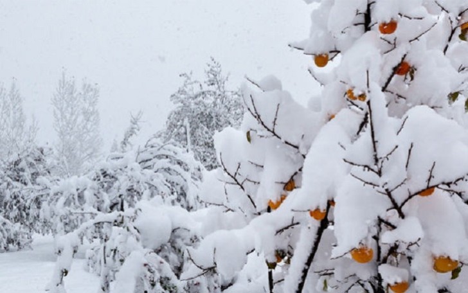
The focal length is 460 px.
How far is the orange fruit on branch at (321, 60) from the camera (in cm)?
143.6
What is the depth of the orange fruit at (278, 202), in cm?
141.3
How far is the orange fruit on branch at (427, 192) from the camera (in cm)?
109.3
